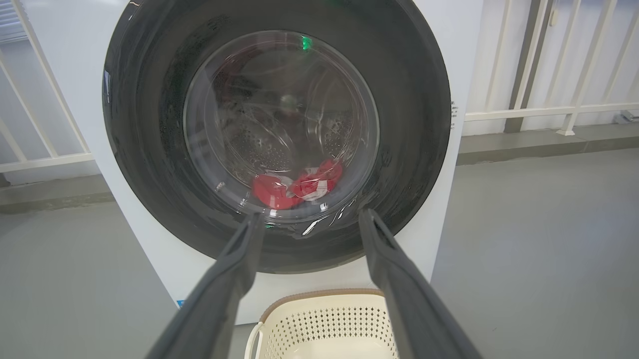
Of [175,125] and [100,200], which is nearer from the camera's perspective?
[175,125]

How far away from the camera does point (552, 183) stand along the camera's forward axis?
0.997m

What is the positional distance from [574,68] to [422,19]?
1558mm

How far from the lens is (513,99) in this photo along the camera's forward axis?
124.7cm

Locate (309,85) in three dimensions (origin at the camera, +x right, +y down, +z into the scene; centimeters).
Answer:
(-1.4, -13.4, 36.8)

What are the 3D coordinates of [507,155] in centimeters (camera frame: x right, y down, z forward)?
(98.7, -10.0, 124.8)

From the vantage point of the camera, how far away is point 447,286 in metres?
0.615

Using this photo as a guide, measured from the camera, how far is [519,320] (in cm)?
52.0

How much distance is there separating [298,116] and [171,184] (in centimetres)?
21.9

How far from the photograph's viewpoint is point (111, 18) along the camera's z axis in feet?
0.890

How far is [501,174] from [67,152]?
196.8 cm

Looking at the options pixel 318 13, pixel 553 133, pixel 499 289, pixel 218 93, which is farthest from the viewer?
pixel 553 133

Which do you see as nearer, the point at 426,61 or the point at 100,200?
the point at 426,61

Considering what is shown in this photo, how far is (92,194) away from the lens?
1043mm

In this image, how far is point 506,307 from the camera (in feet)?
1.804

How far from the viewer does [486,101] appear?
48.49 inches

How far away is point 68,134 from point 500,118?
216.5 cm

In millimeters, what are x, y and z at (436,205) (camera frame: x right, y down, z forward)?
(213, 57, 442)

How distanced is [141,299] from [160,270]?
30.2 cm

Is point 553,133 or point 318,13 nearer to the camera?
point 318,13

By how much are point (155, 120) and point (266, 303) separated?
0.412 meters

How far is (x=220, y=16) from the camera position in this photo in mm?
272

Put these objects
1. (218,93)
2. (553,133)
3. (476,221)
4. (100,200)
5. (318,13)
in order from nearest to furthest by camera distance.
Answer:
(318,13) → (218,93) → (476,221) → (100,200) → (553,133)
